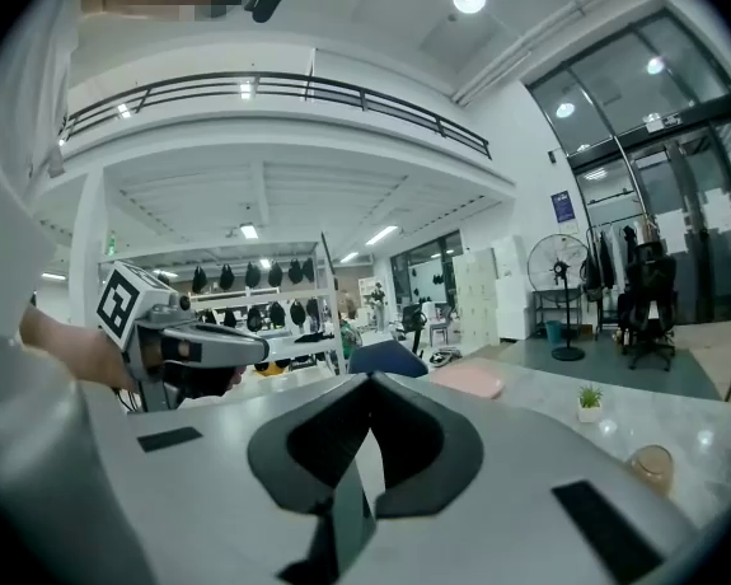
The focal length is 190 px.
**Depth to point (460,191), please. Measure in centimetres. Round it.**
about 296 centimetres

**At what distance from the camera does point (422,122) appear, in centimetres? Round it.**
about 215 centimetres

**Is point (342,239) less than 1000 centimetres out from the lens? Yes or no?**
yes

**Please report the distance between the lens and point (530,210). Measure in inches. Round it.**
about 96 inches

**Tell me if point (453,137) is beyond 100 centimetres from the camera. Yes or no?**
yes

